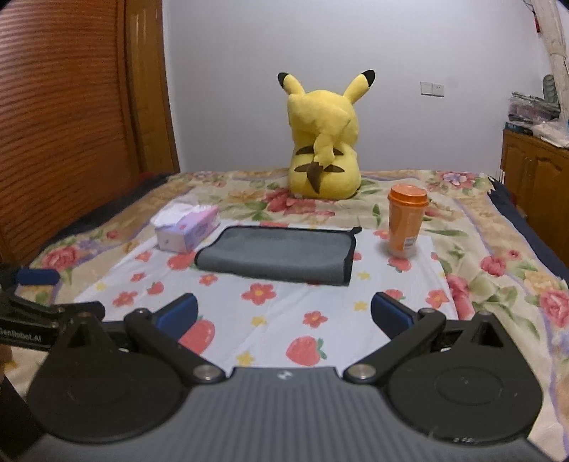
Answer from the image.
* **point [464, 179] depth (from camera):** 876 millimeters.
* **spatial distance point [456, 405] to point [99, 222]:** 923 millimeters.
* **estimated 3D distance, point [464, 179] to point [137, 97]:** 2022 millimeters.
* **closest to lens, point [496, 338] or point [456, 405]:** Point [456, 405].
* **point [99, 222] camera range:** 695 millimeters.
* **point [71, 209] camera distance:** 684 millimeters.
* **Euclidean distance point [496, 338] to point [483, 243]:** 638 millimeters.
